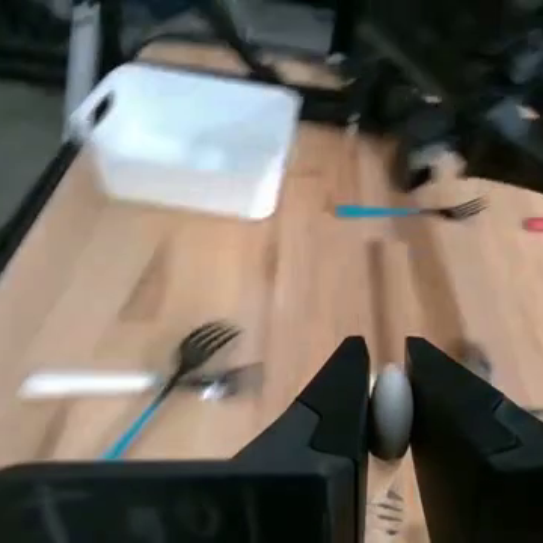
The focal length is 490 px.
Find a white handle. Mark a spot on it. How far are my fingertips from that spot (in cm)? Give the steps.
Where the fingertips would meet: at (391, 354), depth ≈ 10.9 cm
White handle: at (49, 385), depth ≈ 34.1 cm
Forward = object depth - fingertip depth = 34.1 - 10.9 = 23.2 cm
Right of the fingertips ≈ -21.8 cm
Down from the fingertips ≈ 6.2 cm
Distance = √(forward² + right² + down²) = √(23.2² + (-21.8)² + 6.2²) = 32.4 cm
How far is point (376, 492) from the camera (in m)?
0.334
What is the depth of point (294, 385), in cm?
38.0
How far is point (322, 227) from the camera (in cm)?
51.6
